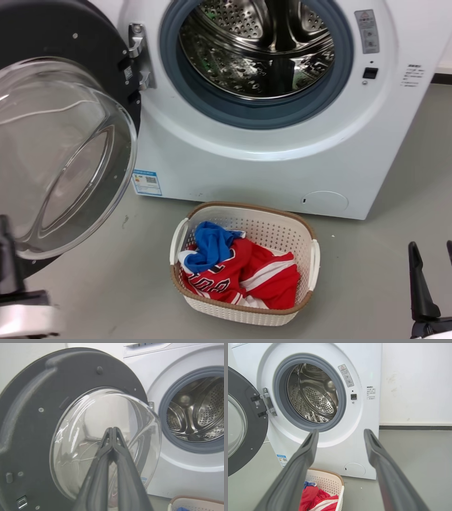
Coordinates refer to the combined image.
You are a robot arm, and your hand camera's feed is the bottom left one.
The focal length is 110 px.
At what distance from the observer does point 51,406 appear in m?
0.191

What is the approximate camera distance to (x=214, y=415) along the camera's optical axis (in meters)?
0.709

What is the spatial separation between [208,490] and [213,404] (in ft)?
1.698

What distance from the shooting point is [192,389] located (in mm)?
700

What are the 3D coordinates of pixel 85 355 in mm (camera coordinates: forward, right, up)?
(220, -53, 142)

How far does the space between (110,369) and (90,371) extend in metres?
0.060

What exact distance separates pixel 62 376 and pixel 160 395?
39.0 centimetres

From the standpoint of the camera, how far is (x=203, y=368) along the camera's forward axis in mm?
375

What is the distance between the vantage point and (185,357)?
379 millimetres

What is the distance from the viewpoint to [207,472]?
48.0 cm

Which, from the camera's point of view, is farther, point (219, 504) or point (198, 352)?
point (219, 504)

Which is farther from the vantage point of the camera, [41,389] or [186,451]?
[186,451]

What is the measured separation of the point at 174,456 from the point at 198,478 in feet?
0.468

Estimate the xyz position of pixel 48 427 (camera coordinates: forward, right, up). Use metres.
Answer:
(0.192, -0.107, -0.001)

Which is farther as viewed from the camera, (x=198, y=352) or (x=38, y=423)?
(x=198, y=352)

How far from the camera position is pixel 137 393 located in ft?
1.197

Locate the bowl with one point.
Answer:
[83, 417]

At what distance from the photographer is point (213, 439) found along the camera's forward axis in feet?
1.552
